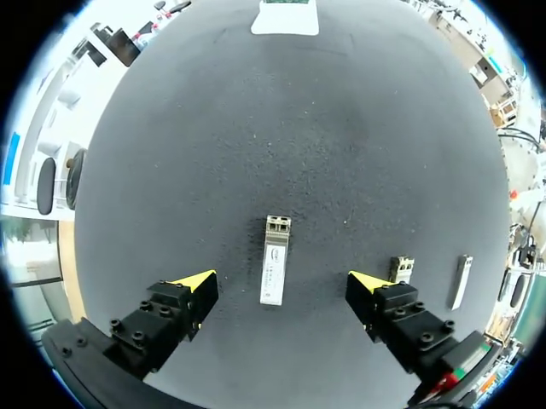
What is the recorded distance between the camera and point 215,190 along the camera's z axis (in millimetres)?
114

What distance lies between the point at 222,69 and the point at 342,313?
9.04 inches

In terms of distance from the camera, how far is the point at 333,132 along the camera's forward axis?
11.6 cm

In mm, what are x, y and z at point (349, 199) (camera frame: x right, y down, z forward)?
(44, -6, 110)

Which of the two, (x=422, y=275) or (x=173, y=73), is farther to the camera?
(x=173, y=73)

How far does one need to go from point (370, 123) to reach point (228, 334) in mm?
191

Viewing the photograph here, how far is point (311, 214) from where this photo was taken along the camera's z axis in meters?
0.110

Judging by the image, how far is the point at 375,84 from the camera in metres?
0.120

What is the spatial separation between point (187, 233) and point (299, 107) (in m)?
0.122

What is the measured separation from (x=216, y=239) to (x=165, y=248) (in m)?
0.045

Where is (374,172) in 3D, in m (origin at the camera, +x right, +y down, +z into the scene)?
(0.065, -0.025, 0.112)

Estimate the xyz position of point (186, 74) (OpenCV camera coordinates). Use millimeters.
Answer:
(-100, -141, 129)

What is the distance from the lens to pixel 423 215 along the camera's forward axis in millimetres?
107

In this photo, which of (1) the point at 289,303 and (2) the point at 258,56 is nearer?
(1) the point at 289,303

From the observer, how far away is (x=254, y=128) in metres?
0.118

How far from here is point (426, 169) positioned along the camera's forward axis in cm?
11.1

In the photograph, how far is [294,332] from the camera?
10.1cm

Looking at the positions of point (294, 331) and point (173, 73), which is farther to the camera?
point (173, 73)

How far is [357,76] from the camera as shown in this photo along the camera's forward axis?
12.2 centimetres

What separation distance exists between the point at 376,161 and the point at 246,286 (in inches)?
4.87

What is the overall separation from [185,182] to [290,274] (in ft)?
0.316
